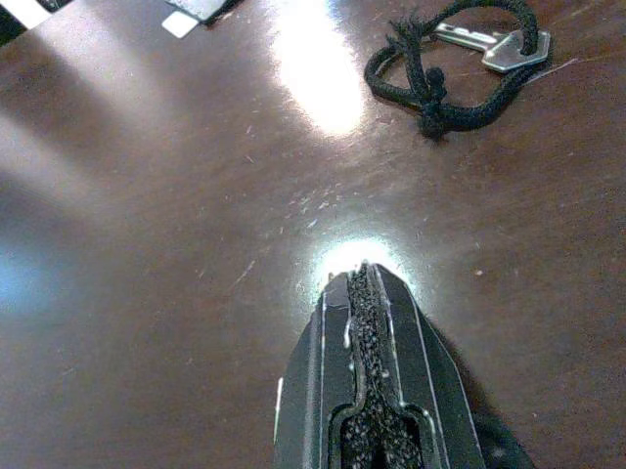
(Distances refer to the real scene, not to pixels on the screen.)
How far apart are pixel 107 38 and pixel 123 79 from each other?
0.361 feet

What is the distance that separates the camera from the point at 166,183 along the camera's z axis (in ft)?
0.662

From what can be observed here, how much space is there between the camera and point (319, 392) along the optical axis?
69 millimetres

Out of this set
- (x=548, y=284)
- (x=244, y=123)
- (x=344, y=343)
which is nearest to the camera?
(x=344, y=343)

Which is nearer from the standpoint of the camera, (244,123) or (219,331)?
(219,331)

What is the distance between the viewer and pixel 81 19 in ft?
1.439

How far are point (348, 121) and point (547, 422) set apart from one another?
12.3 centimetres

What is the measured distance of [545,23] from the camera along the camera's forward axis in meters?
0.144

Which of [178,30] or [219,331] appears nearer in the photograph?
[219,331]

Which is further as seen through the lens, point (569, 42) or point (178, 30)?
point (178, 30)

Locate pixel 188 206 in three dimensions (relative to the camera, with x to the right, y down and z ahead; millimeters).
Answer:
(-59, -12, 185)

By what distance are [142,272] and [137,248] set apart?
1.5 centimetres

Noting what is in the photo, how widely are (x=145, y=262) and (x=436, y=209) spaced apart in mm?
127

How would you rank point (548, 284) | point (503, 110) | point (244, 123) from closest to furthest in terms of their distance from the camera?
1. point (548, 284)
2. point (503, 110)
3. point (244, 123)

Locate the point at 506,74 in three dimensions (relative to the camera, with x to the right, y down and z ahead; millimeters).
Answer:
(67, -56, 140)

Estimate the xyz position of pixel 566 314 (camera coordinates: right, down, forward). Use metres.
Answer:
(0.062, 0.020, 0.098)

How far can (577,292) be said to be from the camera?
9.9 centimetres

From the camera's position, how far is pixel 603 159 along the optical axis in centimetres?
11.2

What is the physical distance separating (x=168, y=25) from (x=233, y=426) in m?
0.300

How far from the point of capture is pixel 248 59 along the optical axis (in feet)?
0.744

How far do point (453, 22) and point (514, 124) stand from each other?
0.062 meters

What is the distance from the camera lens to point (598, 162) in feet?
0.369

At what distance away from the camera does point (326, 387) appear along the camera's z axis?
6.9cm
